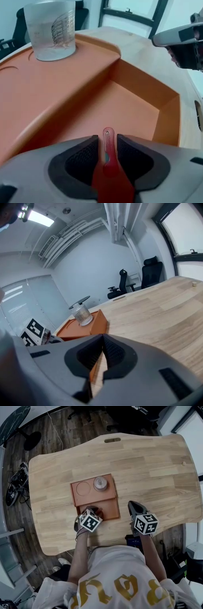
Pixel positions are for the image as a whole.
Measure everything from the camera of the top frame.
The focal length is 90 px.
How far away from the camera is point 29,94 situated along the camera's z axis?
0.069 meters

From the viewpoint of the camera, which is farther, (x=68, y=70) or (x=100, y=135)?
(x=100, y=135)

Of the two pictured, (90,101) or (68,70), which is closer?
(68,70)

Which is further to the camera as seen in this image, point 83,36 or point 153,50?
point 153,50

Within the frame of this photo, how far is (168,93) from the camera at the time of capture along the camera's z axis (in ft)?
0.404

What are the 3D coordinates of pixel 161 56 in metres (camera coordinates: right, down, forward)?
(0.325, -0.236, 0.367)

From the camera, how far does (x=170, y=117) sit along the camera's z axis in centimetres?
10.9

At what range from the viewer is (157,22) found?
2.388ft

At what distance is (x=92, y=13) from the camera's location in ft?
2.975

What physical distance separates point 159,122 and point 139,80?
0.274 feet

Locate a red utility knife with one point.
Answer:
[109,165]

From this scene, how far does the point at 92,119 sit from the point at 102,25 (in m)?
1.758

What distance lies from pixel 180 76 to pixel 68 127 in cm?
44.7

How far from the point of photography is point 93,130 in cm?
12.0

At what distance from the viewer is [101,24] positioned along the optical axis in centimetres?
117.7

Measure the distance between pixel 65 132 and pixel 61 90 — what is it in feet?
0.210

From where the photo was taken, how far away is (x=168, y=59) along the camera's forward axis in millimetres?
372

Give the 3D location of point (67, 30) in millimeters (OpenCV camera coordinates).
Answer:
(-42, -83, 79)
